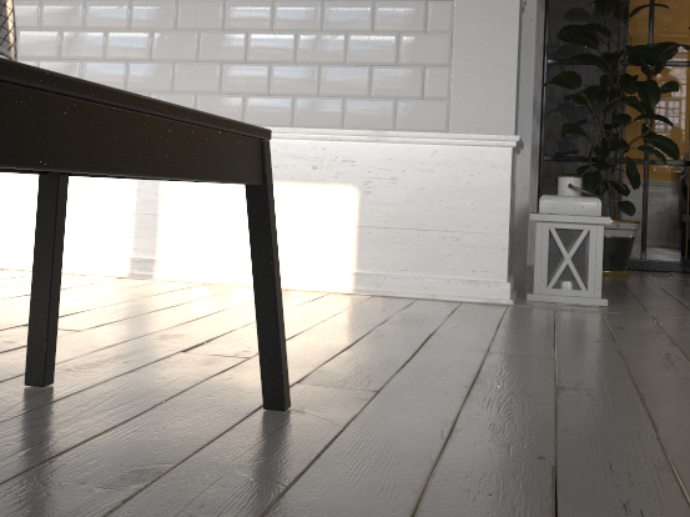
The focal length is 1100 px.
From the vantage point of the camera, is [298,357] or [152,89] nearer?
[298,357]

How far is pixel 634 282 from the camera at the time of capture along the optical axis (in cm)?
550

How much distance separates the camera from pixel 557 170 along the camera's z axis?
21.8ft

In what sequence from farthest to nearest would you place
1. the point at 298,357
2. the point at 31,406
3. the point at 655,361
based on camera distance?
1. the point at 655,361
2. the point at 298,357
3. the point at 31,406

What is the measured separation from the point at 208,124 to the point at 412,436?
1.91 ft

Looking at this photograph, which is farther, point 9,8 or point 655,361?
point 655,361

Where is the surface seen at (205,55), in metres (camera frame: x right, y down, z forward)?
(-0.53, -0.77, 4.11)

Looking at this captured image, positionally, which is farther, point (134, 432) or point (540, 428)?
point (540, 428)

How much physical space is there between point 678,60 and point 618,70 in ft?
2.27

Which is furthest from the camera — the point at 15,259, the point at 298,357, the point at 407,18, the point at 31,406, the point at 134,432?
the point at 15,259

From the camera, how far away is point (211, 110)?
162 inches

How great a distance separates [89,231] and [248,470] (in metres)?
2.98

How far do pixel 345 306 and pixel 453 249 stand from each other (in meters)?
0.59

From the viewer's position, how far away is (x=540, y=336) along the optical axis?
3067mm

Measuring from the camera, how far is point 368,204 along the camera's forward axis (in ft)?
13.3

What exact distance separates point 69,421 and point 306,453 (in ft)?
1.23

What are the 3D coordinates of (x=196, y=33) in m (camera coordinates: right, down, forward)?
(-0.56, -0.85, 4.12)

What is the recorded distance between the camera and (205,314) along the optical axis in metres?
3.15

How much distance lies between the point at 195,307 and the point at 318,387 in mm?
1295

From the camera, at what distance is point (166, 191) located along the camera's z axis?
165 inches

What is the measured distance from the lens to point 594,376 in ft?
7.90

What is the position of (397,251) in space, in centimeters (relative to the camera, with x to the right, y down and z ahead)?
(19, -3, 404)

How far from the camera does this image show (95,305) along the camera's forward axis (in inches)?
126
